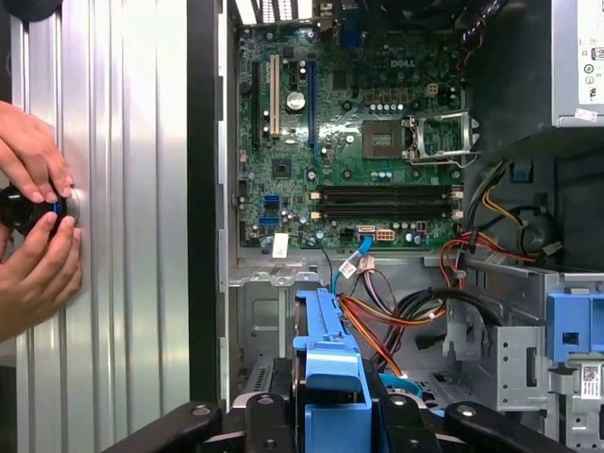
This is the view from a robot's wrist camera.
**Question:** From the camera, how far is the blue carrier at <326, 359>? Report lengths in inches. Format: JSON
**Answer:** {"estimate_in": 4.8}

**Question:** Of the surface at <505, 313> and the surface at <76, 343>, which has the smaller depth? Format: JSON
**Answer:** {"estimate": "surface at <505, 313>"}

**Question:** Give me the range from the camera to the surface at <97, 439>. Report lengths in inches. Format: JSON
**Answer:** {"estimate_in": 17.2}

